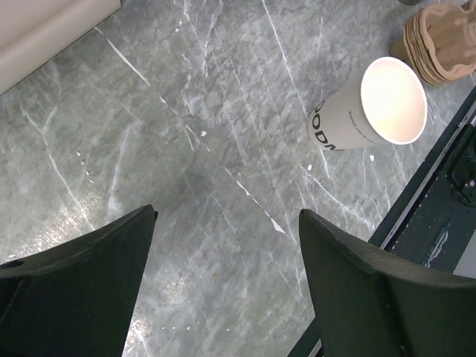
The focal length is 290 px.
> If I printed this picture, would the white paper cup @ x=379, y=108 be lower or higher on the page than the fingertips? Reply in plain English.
In the picture, the white paper cup @ x=379, y=108 appears higher than the fingertips.
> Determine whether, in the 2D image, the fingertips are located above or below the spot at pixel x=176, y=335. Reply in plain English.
The fingertips appear above the spot at pixel x=176, y=335 in the 2D image.
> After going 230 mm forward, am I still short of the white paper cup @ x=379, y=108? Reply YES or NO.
NO
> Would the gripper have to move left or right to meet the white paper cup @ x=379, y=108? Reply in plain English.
Confirmed: right.
